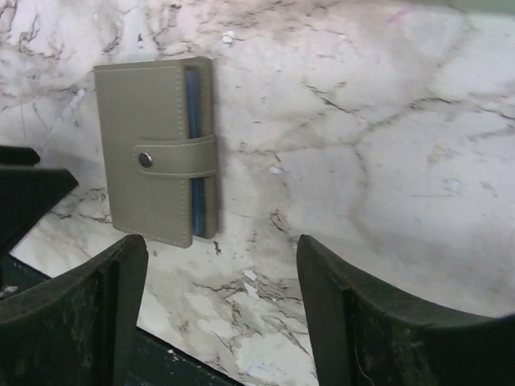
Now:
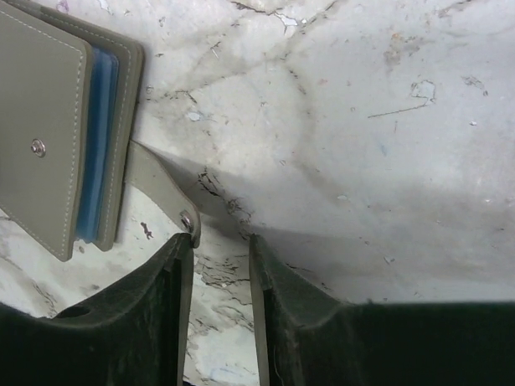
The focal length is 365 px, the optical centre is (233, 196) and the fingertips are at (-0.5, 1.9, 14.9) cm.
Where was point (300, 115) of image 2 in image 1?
[358, 185]
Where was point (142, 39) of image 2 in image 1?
[246, 108]
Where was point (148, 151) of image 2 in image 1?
[233, 189]
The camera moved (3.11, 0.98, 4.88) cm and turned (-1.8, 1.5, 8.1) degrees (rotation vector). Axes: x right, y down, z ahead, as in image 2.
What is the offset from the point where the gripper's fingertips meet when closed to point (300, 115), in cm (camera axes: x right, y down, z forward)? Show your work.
Same point in image 1: (358, 185)
Lens distortion: small
Corrected for the turn = (358, 185) rotated by (1.8, -1.5, -8.1) degrees = (344, 157)
Disparity in x = 344 - 300 = 44 px
Pixels from centre = 344 - 233 = 111 px
Depth = (focal length * move right - pixels from centre * move ahead) / disparity = (365 * 3.11 - 111 * 4.88) / 44 = (1135.15 - 541.68) / 44 = 593.47 / 44 = 13.5 cm
Right of the camera = (x - centre x) * depth / focal length = (300 - 233) * 13.5 / 365 = 2.5 cm
Down from the camera = (y - centre y) * depth / focal length = (115 - 196) * 13.5 / 365 = -3.0 cm
From the fingertips = (right, down, depth) - fingertips = (2.5, -3.0, 13.5) - (-0.5, 1.9, 14.9) = (3.0, -4.9, -1.4) cm
Between the fingers? no
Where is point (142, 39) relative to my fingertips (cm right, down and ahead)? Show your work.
Same point in image 1: (246, 108)
Lens distortion: small
Corrected for the turn = (246, 108) rotated by (1.8, -1.5, -8.1) degrees = (223, 96)
Disparity in x = 223 - 142 = 81 px
Pixels from centre = 223 - 233 = -10 px
Depth = (focal length * move right - pixels from centre * move ahead) / disparity = (365 * 3.11 - (-10) * 4.88) / 81 = (1135.15 - (-48.8)) / 81 = 1183.95 / 81 = 14.6 cm
Right of the camera = (x - centre x) * depth / focal length = (142 - 233) * 14.6 / 365 = -3.6 cm
Down from the camera = (y - centre y) * depth / focal length = (39 - 196) * 14.6 / 365 = -6.3 cm
From the fingertips = (right, down, depth) - fingertips = (-3.6, -6.3, 14.6) - (-0.5, 1.9, 14.9) = (-3.1, -8.2, -0.3) cm
Between the fingers? no
